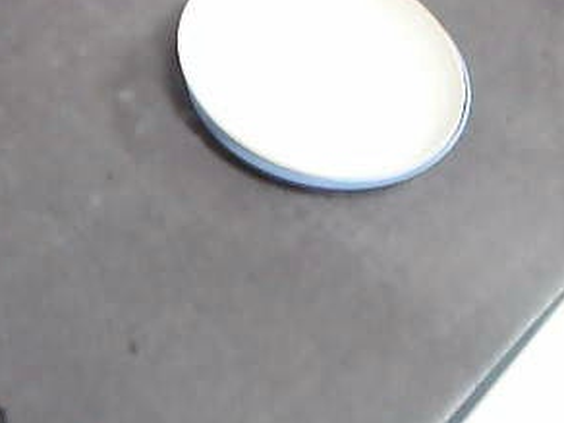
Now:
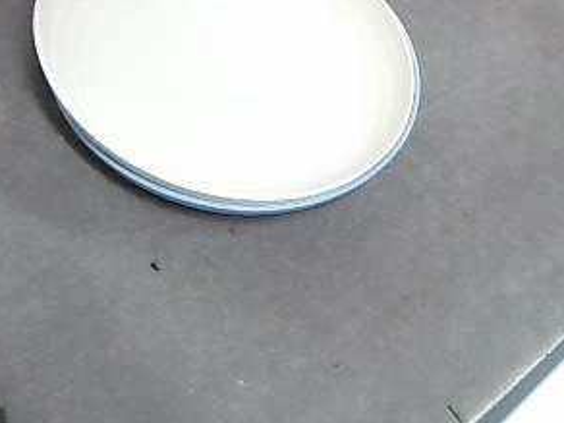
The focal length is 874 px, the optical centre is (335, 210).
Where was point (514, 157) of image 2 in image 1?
[438, 212]
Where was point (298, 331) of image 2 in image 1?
[260, 388]
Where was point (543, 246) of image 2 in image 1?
[468, 289]
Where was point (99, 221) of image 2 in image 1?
[81, 310]
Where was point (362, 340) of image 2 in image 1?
[315, 390]
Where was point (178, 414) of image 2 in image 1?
out of view
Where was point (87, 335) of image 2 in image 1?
[80, 412]
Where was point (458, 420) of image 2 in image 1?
out of view
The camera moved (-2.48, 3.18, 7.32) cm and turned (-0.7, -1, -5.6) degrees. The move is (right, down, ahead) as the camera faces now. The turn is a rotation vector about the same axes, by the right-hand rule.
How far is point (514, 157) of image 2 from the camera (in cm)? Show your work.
Match in image 1: (438, 212)
Lens distortion: small
Without the rotation = (438, 212) rotated by (0.7, 1, 5.6) degrees = (453, 212)
Parallax in x = 453 − 514 = -61 px
Pixels from centre = 453 − 335 = 118 px
Depth = (focal length × move right − pixels from centre × move ahead) ÷ parallax = (874 × (-2.48) − 118 × 7.32) ÷ (-61) = (-2167.52 − 863.76) ÷ (-61) = -3031.28 ÷ (-61) = 49.7 cm
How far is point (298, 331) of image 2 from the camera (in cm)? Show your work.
Match in image 1: (260, 388)
Lens distortion: small
Without the rotation = (260, 388) rotated by (0.7, 1, 5.6) degrees = (259, 369)
Parallax in x = 259 − 298 = -39 px
Pixels from centre = 259 − 335 = -76 px
Depth = (focal length × move right − pixels from centre × move ahead) ÷ parallax = (874 × (-2.48) − (-76) × 7.32) ÷ (-39) = (-2167.52 − (-556.32)) ÷ (-39) = -1611.2 ÷ (-39) = 41.3 cm
